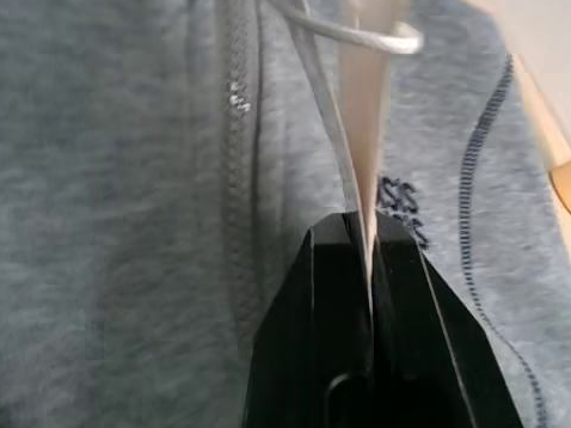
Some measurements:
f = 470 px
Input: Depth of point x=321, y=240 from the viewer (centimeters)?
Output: Around 7.7 centimeters
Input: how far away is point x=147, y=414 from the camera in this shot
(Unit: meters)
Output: Around 0.078 meters
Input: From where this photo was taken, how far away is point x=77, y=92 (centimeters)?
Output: Around 8.7 centimeters
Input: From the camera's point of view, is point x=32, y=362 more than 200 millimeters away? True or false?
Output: False
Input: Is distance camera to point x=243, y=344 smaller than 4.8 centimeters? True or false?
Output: False
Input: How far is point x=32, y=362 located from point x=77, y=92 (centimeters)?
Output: Around 4.6 centimeters
